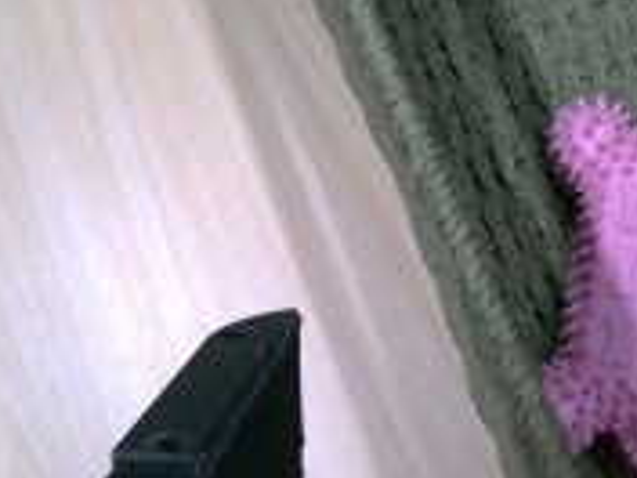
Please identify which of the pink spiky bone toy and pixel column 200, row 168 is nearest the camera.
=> the pink spiky bone toy
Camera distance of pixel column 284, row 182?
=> 29.3 centimeters
